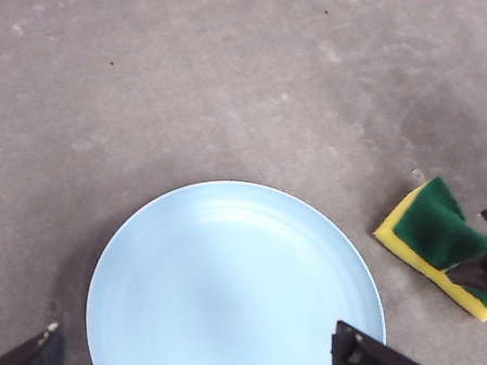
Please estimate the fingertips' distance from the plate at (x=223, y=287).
roughly 0.227 meters

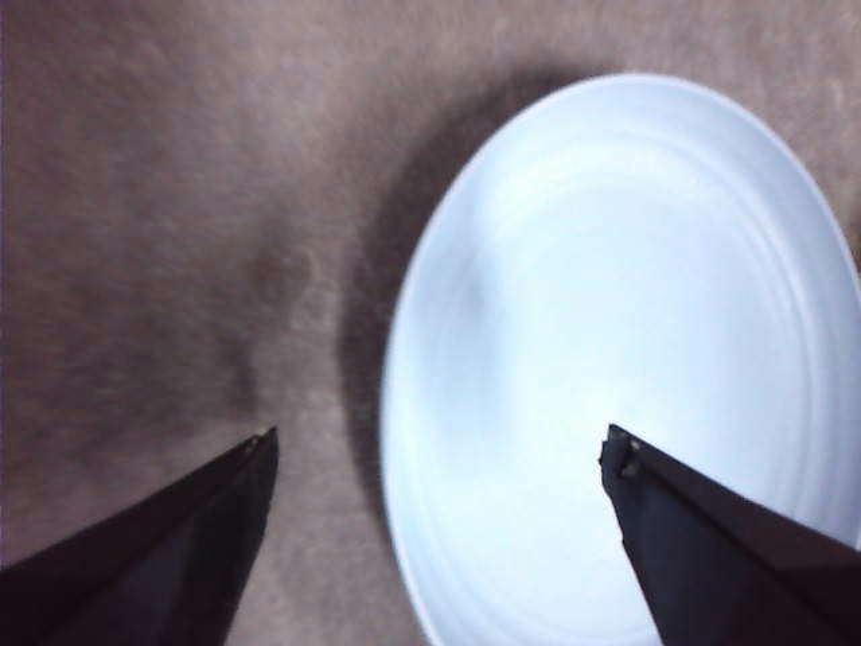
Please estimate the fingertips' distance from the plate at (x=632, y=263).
roughly 0.114 meters

